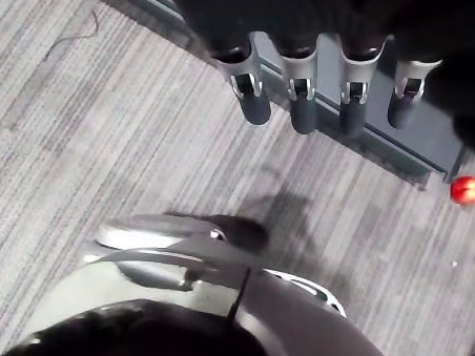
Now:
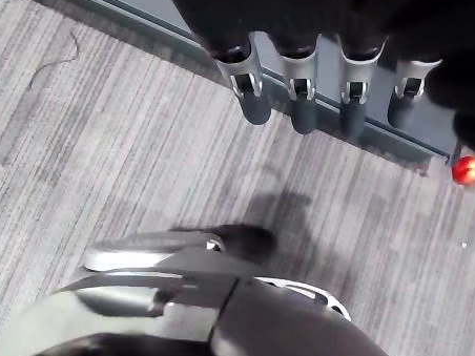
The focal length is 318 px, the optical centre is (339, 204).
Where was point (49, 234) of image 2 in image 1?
[46, 203]
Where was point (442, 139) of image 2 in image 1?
[442, 156]
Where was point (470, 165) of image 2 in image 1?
[468, 185]
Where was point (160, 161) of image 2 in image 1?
[163, 144]
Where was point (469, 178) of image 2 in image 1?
[466, 197]
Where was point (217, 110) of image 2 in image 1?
[225, 102]
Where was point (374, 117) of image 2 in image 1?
[374, 124]
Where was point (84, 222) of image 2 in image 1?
[82, 195]
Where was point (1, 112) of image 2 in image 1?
[16, 80]
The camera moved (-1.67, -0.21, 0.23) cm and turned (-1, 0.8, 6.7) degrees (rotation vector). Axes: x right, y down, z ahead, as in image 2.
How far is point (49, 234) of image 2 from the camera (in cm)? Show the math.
Match in image 1: (46, 203)
Lens distortion: small
Corrected for the turn = (46, 203) rotated by (1, -0.8, -6.7) degrees = (40, 232)
Disparity in x = 40 - 49 = -9 px, too small to triangulate
Depth by eye ≈ 47.9 cm
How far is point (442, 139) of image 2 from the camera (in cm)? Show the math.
Match in image 1: (442, 156)
Lens distortion: small
Corrected for the turn = (442, 156) rotated by (1, -0.8, -6.7) degrees = (431, 139)
Disparity in x = 431 - 442 = -11 px
Pixels from centre = 431 - 339 = 92 px
Depth = (focal length * move right - pixels from centre * move ahead) / disparity = (318 * (-1.67) - 92 * 0.23) / (-11) = (-531.06 - 21.16) / (-11) = -552.22 / (-11) = 50.2 cm
